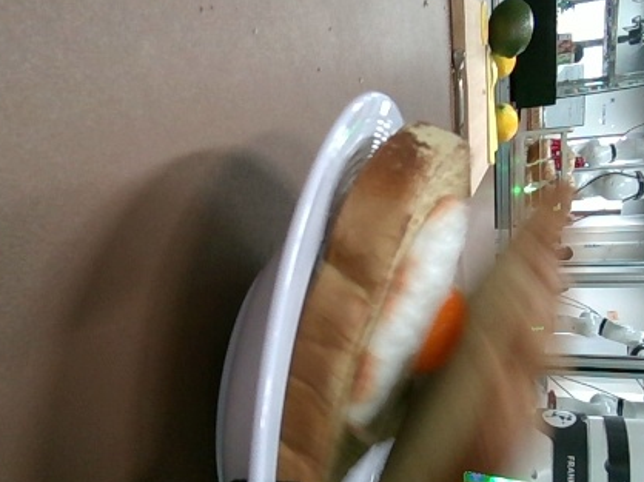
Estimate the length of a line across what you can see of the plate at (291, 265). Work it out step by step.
True size: about 11.2 cm
Edge pixels: (234, 478), (361, 96)
Size in pixels = sqrt((361 - 234)^2 + (478 - 96)^2) = 403 px
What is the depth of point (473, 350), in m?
0.176
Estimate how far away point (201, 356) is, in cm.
18.8
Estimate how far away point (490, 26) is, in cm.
89.9
